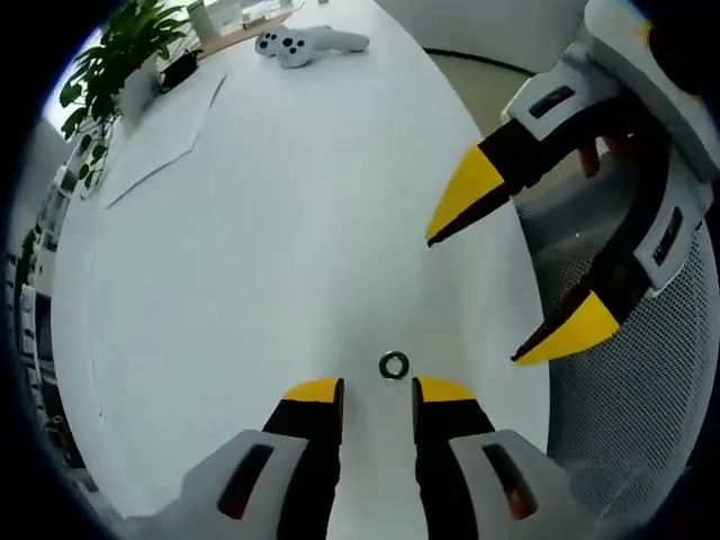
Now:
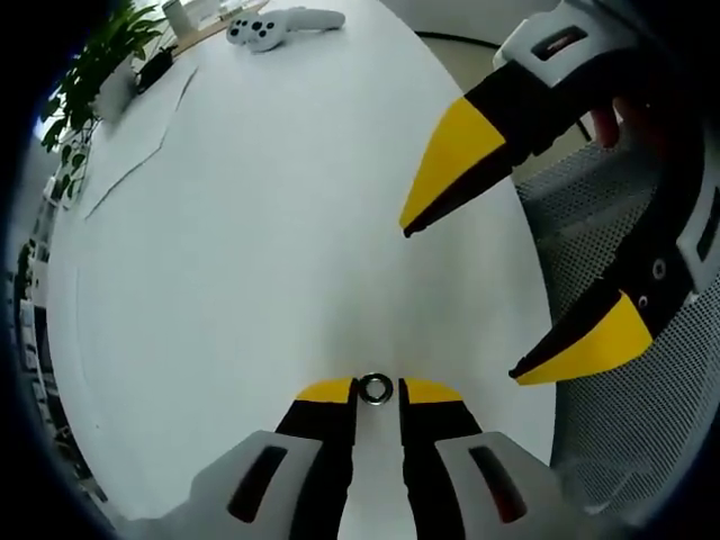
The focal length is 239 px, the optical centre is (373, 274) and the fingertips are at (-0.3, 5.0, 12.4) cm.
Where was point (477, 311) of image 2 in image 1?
[478, 307]
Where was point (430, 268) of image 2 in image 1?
[440, 271]
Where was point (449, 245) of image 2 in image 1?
[457, 253]
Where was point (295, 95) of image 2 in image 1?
[322, 111]
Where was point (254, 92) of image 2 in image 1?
[282, 105]
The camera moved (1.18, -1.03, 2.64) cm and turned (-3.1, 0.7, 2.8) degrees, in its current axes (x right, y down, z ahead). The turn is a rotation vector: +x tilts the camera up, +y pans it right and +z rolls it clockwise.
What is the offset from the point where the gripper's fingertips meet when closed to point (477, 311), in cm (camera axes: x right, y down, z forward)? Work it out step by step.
In image 1: (478, 307)
Lens distortion: small
With the camera's turn undone = (478, 307) rotated by (3.1, -0.7, -2.8) degrees = (475, 289)
Shift in y = 289 - 311 = -22 px
Pixels from centre = 289 - 274 = 15 px
Depth = (focal length * move down - pixels from centre * move ahead) / shift = (239 * (-1.03) - 15 * 2.64) / (-22) = (-246.17 - 39.6) / (-22) = -285.77 / (-22) = 13.0 cm
Right of the camera ≈ 6.1 cm
Down from the camera ≈ 2.2 cm
Offset = (right, down, depth) - fingertips = (6.1, 2.2, 13.0) - (-0.3, 5.0, 12.4) = (6.4, -2.8, 0.6) cm
Between the fingers? no
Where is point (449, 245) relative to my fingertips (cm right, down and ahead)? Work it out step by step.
In image 1: (457, 253)
Lens distortion: small
With the camera's turn undone = (457, 253) rotated by (3.1, -0.7, -2.8) degrees = (453, 236)
Shift in y = 236 - 245 = -9 px, too small to triangulate
Depth ≈ 14.0 cm
Right of the camera = (x - centre x) * depth / focal length = (449 - 373) * 14.0 / 239 = 4.5 cm
Down from the camera = (y - centre y) * depth / focal length = (245 - 274) * 14.0 / 239 = -1.7 cm
Offset = (right, down, depth) - fingertips = (4.5, -1.7, 14.0) - (-0.3, 5.0, 12.4) = (4.8, -6.7, 1.6) cm
Between the fingers? no
